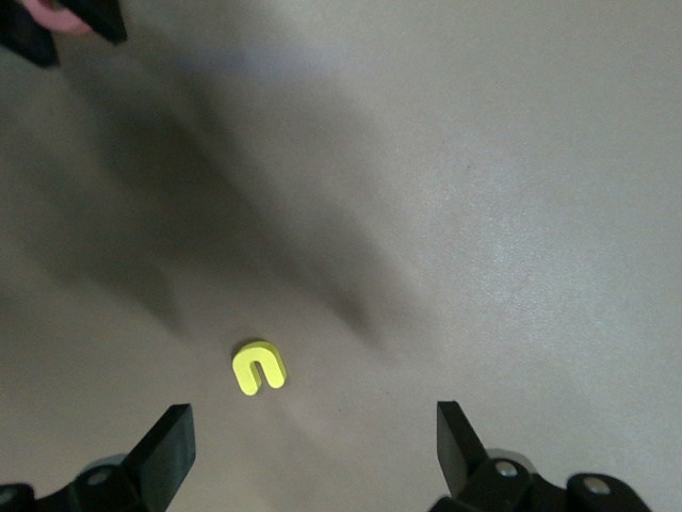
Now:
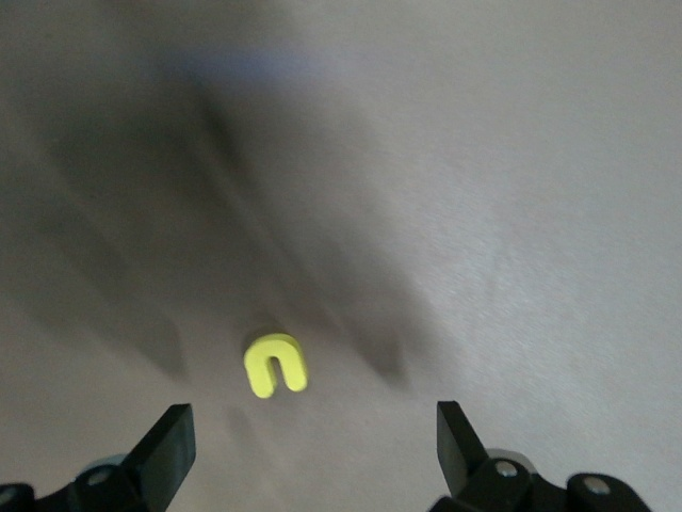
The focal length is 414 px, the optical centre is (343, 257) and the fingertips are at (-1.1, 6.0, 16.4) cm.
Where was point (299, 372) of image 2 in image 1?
[279, 373]
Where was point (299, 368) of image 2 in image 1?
[278, 370]
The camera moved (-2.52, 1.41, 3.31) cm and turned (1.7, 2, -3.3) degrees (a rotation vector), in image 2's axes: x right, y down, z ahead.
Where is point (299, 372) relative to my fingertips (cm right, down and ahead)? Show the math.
Same point in image 1: (279, 373)
Lens distortion: small
Corrected for the turn = (279, 373) rotated by (-1.7, -2, 3.3) degrees = (256, 383)
Shift in x = 256 - 299 = -43 px
Pixels from centre = 256 - 343 = -87 px
Depth = (focal length * move right - pixels from centre * move ahead) / shift = (414 * (-2.52) - (-87) * 3.31) / (-43) = (-1043.28 - (-287.97)) / (-43) = -755.31 / (-43) = 17.6 cm
Right of the camera = (x - centre x) * depth / focal length = (299 - 343) * 17.6 / 414 = -1.9 cm
Down from the camera = (y - centre y) * depth / focal length = (372 - 257) * 17.6 / 414 = 4.9 cm
Offset = (right, down, depth) - fingertips = (-1.9, 4.9, 17.6) - (-1.1, 6.0, 16.4) = (-0.8, -1.1, 1.2) cm
Would the fingertips close on that exact spot? maybe
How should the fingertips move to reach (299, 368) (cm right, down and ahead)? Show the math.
Same point in image 1: (278, 370)
Lens distortion: small
Corrected for the turn = (278, 370) rotated by (-1.7, -2, 3.3) degrees = (256, 380)
Shift in x = 256 - 299 = -43 px
Pixels from centre = 256 - 343 = -87 px
Depth = (focal length * move right - pixels from centre * move ahead) / shift = (414 * (-2.52) - (-87) * 3.31) / (-43) = (-1043.28 - (-287.97)) / (-43) = -755.31 / (-43) = 17.6 cm
Right of the camera = (x - centre x) * depth / focal length = (299 - 343) * 17.6 / 414 = -1.9 cm
Down from the camera = (y - centre y) * depth / focal length = (368 - 257) * 17.6 / 414 = 4.7 cm
Offset = (right, down, depth) - fingertips = (-1.9, 4.7, 17.6) - (-1.1, 6.0, 16.4) = (-0.8, -1.3, 1.2) cm
Would the fingertips close on that exact spot? maybe
